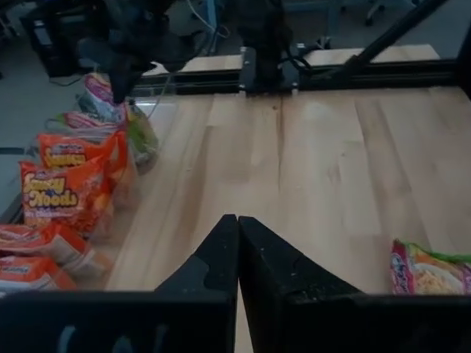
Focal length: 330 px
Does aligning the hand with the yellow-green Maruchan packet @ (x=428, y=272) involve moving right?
yes
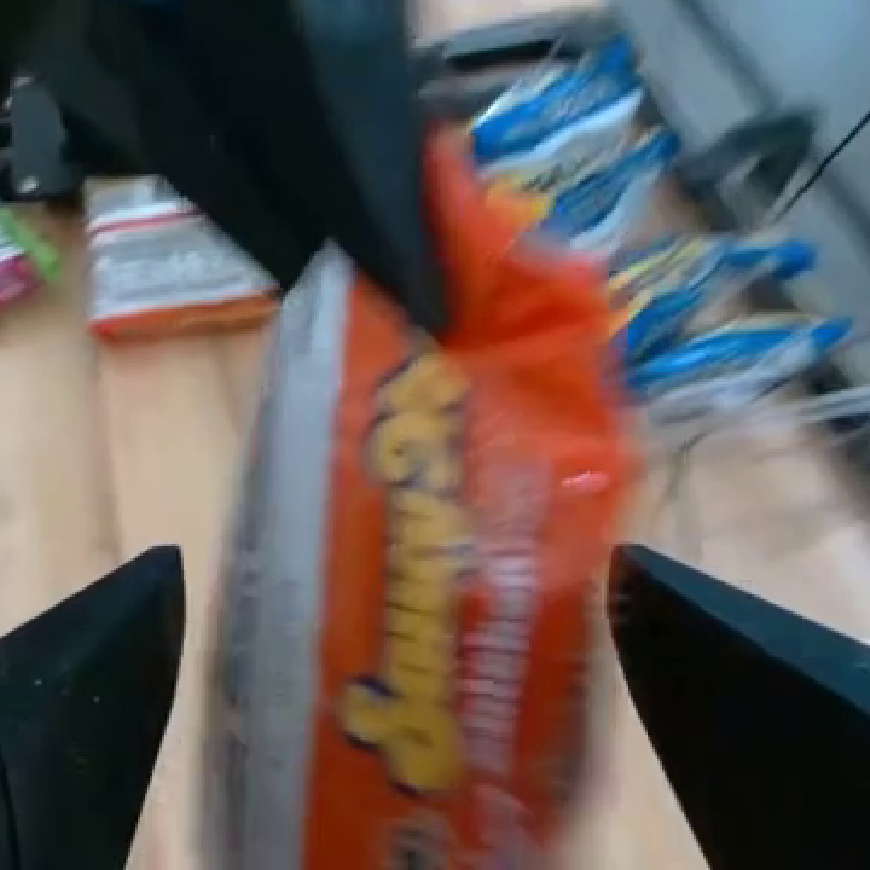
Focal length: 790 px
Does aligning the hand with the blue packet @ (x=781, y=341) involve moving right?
yes
